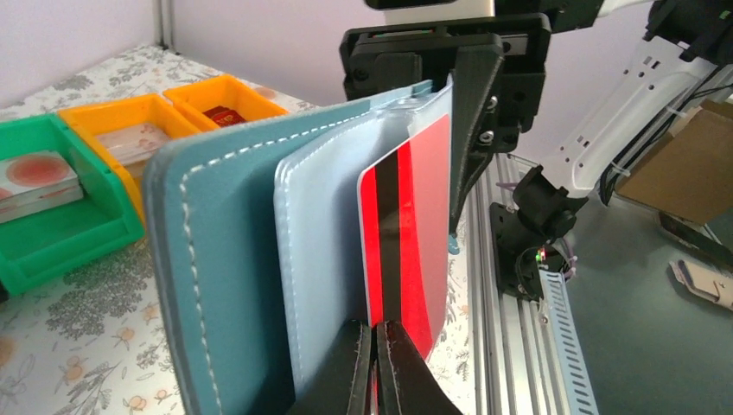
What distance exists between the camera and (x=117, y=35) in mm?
686

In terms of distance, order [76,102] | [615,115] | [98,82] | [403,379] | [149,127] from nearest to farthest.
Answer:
[403,379], [615,115], [149,127], [76,102], [98,82]

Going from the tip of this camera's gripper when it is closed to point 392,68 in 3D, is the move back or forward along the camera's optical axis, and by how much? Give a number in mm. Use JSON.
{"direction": "forward", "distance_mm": 79}

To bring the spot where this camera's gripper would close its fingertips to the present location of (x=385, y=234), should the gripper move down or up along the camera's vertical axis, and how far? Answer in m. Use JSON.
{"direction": "up", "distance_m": 0.027}

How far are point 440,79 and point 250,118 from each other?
48.8 cm

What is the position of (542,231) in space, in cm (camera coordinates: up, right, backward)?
(-3.6, 25.1, -53.7)

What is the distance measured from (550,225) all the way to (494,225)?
0.118 meters

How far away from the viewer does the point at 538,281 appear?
0.568 meters

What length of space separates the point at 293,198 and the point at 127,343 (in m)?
0.384

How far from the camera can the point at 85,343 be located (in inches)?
13.57

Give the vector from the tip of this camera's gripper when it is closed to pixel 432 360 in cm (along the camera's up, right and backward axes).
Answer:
(-14.6, 7.4, -34.1)

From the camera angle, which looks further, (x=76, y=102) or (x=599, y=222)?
(x=599, y=222)

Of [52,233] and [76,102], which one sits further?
[76,102]

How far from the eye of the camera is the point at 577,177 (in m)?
0.480

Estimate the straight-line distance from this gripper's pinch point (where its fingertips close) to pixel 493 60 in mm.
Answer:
128

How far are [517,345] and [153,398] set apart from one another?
0.415m

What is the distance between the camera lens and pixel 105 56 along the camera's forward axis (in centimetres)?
67.3

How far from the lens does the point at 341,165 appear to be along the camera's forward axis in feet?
0.271

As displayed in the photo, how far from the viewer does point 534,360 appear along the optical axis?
0.474 metres

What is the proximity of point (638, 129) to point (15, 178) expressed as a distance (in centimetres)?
70.0

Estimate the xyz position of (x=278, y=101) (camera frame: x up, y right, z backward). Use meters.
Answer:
(0.208, -0.177, -0.741)

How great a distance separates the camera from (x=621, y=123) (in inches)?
17.03

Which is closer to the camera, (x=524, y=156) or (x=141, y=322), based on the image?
(x=141, y=322)

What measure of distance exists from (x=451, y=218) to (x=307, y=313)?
0.302ft

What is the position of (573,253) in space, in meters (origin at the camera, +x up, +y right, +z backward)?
(-0.083, 0.363, -0.656)

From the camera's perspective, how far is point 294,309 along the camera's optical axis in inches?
2.74

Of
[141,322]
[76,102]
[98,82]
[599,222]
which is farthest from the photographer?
[599,222]
